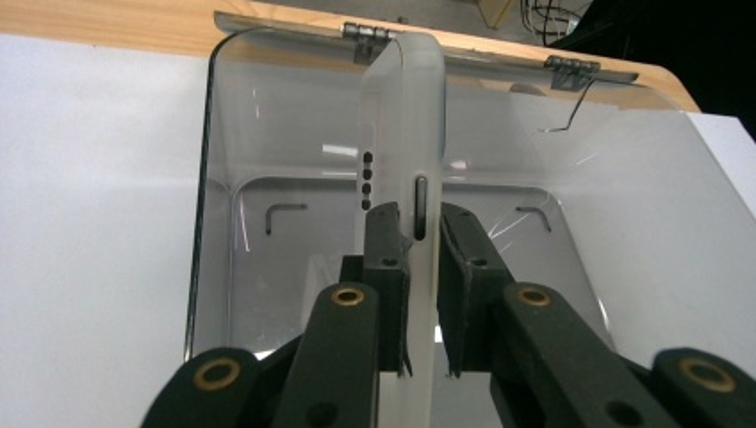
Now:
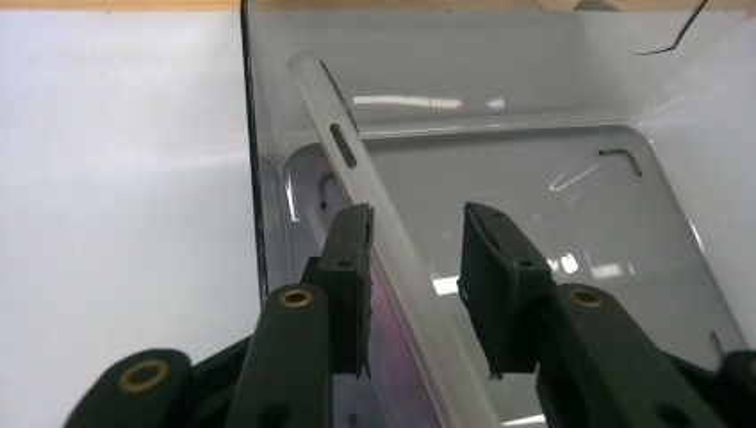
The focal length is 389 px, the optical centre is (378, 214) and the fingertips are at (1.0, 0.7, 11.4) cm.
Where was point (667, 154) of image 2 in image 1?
[572, 215]
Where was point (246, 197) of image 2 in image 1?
[192, 217]
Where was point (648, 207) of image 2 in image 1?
[555, 258]
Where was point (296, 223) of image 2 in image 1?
[241, 246]
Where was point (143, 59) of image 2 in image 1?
[120, 89]
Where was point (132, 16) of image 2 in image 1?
[117, 52]
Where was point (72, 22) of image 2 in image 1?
[59, 50]
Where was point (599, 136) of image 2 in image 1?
[520, 195]
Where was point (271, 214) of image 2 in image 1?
[219, 236]
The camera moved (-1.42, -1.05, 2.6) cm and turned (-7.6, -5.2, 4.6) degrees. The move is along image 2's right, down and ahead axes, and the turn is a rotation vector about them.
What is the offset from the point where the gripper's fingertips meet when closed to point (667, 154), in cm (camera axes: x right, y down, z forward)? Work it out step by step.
Match in image 1: (572, 215)
Lens distortion: small
With the camera's turn undone = (572, 215) rotated by (7.6, 5.2, -4.6) degrees = (618, 144)
Disparity in x = 618 - 667 = -49 px
Pixels from centre = 618 - 378 = 240 px
Depth = (focal length * move right - pixels from centre * move ahead) / disparity = (389 * (-1.42) - 240 * 2.6) / (-49) = (-552.38 - 624) / (-49) = -1176.38 / (-49) = 24.0 cm
Right of the camera: about 18.1 cm
Down from the camera: about -3.8 cm
Offset = (right, down, depth) - fingertips = (18.1, -3.8, 24.0) - (1.0, 0.7, 11.4) = (17.1, -4.5, 12.6) cm
Between the fingers? no
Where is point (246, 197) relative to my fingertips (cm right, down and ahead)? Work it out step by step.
Match in image 1: (192, 217)
Lens distortion: small
With the camera's turn undone = (192, 217) rotated by (7.6, 5.2, -4.6) degrees = (232, 179)
Disparity in y = 179 - 197 = -18 px
Pixels from centre = 179 - 214 = -35 px
Depth = (focal length * move down - pixels from centre * move ahead) / disparity = (389 * (-1.05) - (-35) * 2.6) / (-18) = (-408.45 - (-91)) / (-18) = -317.45 / (-18) = 17.6 cm
Right of the camera = (x - centre x) * depth / focal length = (246 - 378) * 17.6 / 389 = -6.0 cm
Down from the camera = (y - centre y) * depth / focal length = (197 - 214) * 17.6 / 389 = -0.8 cm
Offset = (right, down, depth) - fingertips = (-6.0, -0.8, 17.6) - (1.0, 0.7, 11.4) = (-7.0, -1.5, 6.2) cm
Between the fingers? no
